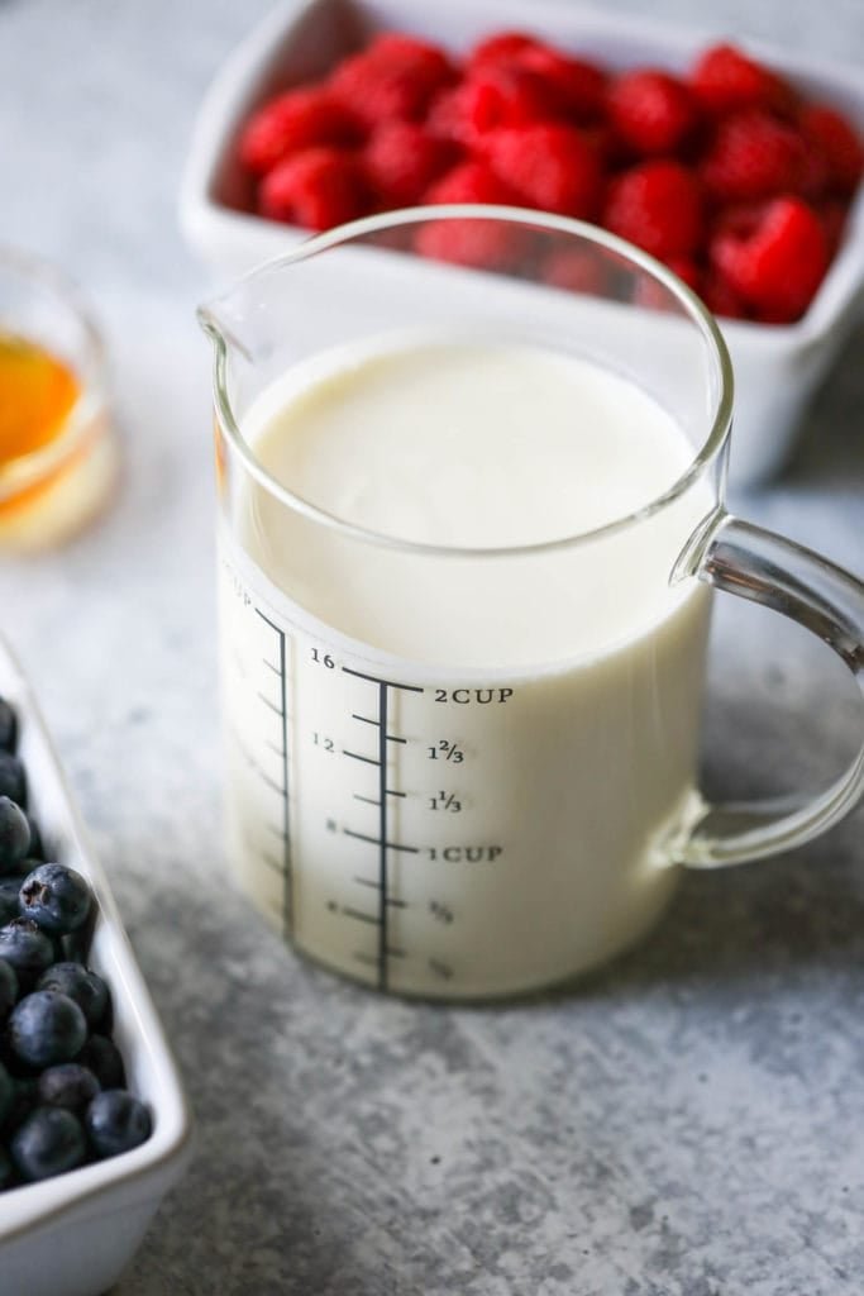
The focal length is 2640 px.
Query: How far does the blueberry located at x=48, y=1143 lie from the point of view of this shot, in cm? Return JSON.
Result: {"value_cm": 41.4}
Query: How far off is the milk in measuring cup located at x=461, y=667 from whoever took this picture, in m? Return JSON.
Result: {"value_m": 0.437}
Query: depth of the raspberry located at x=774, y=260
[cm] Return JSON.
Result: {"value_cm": 57.9}
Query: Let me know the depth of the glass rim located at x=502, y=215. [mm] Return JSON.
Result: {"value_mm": 485}
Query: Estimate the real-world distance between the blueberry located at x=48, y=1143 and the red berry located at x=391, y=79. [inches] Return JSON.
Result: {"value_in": 12.0}
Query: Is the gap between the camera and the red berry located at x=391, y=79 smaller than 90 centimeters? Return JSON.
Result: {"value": true}
